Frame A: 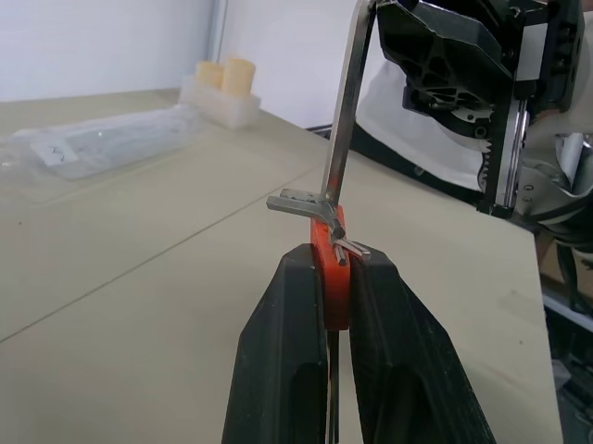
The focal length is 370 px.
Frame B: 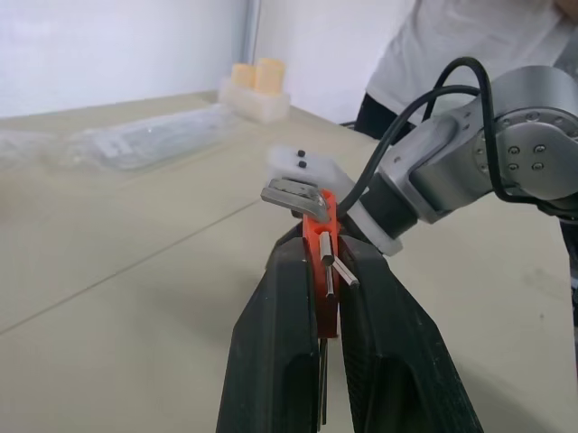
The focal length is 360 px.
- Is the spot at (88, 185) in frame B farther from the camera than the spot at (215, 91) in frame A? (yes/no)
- no
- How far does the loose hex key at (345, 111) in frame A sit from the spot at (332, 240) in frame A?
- 3.1 centimetres
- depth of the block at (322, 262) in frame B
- 8.3 centimetres
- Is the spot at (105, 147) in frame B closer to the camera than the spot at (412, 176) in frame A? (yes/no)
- yes
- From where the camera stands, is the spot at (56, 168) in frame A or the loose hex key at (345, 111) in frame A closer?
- the loose hex key at (345, 111) in frame A
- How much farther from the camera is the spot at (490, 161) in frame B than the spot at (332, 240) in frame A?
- 11.3 centimetres
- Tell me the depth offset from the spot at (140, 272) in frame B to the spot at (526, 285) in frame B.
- 11.7 centimetres
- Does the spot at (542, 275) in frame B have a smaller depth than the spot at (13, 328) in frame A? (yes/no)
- no
